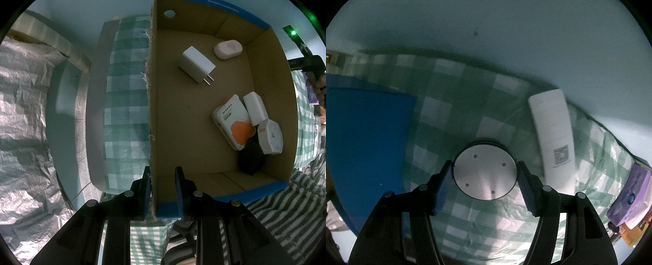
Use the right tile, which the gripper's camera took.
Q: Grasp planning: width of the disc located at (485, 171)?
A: 5.7 cm
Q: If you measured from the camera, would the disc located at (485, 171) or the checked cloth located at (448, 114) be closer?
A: the disc
